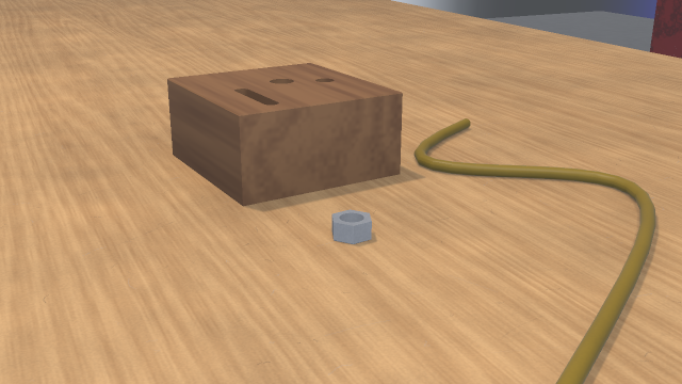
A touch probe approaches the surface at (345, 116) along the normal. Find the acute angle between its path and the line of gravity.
90°
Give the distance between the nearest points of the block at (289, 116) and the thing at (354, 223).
38 mm
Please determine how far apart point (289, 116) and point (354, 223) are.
56 mm
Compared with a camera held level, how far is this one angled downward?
20°
